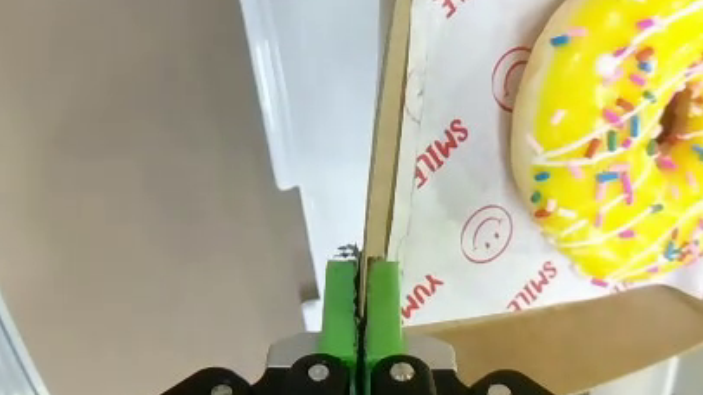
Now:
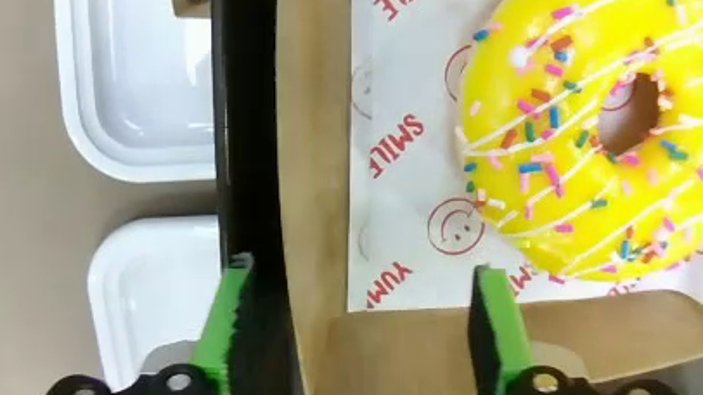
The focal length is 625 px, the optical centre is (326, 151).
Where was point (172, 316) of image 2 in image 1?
[315, 21]
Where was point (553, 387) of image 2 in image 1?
on the gripper
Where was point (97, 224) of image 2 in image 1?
out of view
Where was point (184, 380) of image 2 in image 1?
on the gripper
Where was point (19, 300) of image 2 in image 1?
[156, 38]
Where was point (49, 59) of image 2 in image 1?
out of view
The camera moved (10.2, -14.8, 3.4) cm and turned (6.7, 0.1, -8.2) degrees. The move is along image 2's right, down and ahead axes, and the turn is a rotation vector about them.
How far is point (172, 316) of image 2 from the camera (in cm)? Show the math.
In image 1: (315, 21)
Lens distortion: too large to triangulate
Depth ≈ 39.4 cm
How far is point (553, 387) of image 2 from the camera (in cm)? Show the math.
In image 1: it moves with the camera, so can't triangulate
Depth ≈ 10.0 cm
